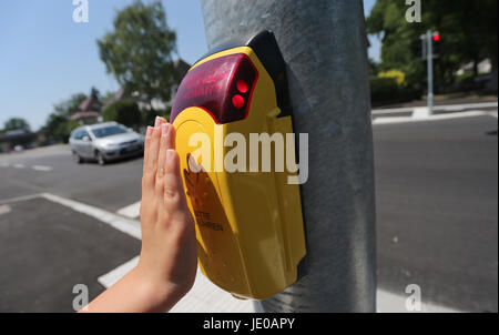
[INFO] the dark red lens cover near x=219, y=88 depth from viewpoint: 27cm.
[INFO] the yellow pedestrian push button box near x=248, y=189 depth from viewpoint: 28cm.
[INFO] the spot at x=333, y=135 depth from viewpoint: 31cm.
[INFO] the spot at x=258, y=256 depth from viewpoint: 29cm.
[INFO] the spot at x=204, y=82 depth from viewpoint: 28cm.
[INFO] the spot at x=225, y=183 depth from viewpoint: 27cm.
